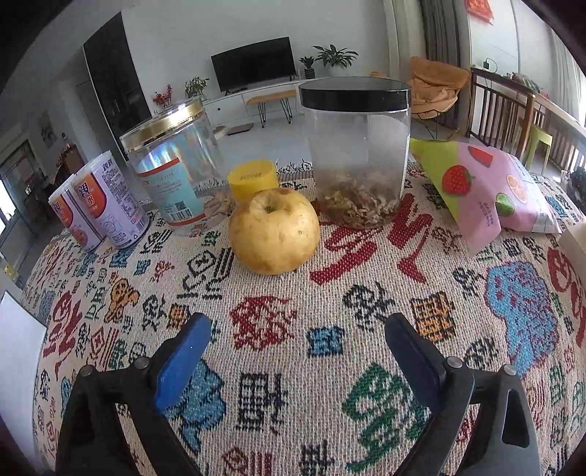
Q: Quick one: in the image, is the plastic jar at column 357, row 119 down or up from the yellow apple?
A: Up
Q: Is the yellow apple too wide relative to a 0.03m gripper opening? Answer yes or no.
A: Yes
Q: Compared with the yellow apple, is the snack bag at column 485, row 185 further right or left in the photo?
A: Right
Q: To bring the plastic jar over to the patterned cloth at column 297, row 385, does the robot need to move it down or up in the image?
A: Down
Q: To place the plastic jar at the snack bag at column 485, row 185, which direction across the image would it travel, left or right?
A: Right
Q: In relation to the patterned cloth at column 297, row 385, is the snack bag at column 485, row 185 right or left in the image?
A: Right
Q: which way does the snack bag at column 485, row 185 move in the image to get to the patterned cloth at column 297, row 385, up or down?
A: Down
